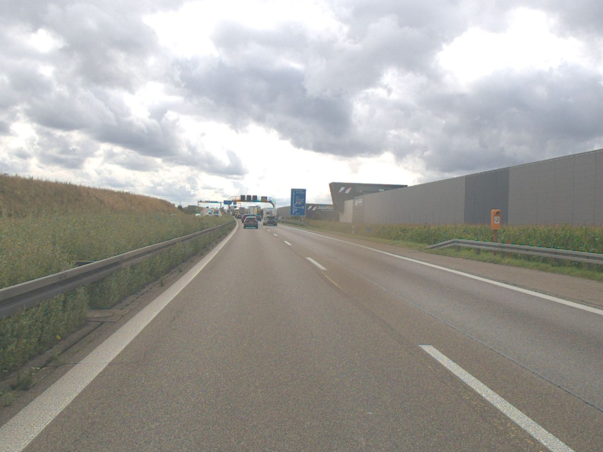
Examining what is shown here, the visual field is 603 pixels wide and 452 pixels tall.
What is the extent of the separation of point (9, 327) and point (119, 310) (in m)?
4.34

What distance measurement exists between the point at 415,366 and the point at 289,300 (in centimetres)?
563

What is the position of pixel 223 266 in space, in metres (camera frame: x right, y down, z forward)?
(-2.35, 1.17, 20.89)

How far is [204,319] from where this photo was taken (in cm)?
1024

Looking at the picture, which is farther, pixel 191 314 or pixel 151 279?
pixel 151 279

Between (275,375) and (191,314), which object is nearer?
(275,375)

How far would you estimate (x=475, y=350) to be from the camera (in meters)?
8.20

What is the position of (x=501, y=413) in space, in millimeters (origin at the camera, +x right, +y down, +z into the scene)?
(1578, 1411, 5565)

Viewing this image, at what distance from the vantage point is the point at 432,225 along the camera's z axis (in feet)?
168

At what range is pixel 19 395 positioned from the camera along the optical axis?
5.63 m

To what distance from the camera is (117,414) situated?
5.32 m

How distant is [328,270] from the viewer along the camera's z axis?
64.9ft

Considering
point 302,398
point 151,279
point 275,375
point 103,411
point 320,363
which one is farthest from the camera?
point 151,279

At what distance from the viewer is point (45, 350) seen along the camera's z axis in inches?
299

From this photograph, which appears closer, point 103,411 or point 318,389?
point 103,411

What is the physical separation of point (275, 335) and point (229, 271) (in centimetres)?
1019

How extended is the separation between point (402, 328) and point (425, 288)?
5.79 meters

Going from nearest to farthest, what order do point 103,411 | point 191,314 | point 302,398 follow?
point 103,411 → point 302,398 → point 191,314

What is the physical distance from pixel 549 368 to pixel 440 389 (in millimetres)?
1603

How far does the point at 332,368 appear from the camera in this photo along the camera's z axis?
23.1ft

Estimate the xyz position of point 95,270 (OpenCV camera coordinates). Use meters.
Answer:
(-3.19, 0.65, 10.66)

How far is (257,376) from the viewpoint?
674cm

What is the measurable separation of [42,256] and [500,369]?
18.0 feet
